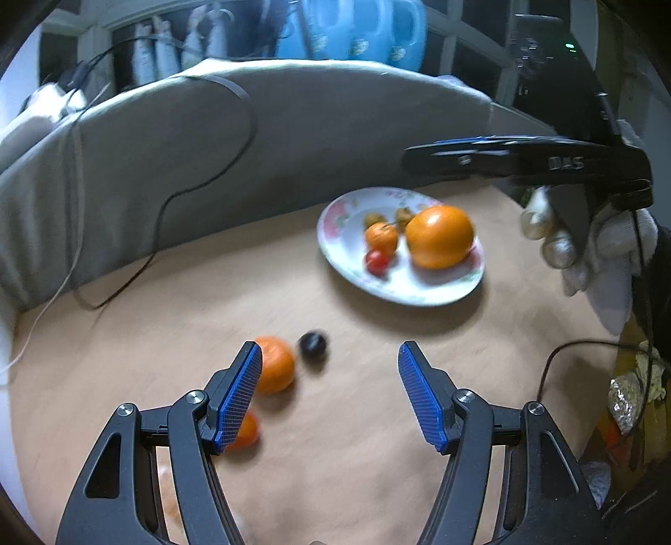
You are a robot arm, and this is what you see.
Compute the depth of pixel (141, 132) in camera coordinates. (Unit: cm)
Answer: 16.4 centimetres
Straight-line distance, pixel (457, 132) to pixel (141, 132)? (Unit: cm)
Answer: 43.8 centimetres
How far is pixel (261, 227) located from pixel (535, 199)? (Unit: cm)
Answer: 28.3 centimetres
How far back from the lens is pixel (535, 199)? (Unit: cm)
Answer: 13.8 centimetres
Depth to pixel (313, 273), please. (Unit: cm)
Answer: 25.6 centimetres
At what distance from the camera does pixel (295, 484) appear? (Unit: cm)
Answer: 12.9 centimetres
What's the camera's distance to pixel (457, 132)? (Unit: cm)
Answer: 34.0 centimetres
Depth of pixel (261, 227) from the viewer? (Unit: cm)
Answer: 29.9 centimetres
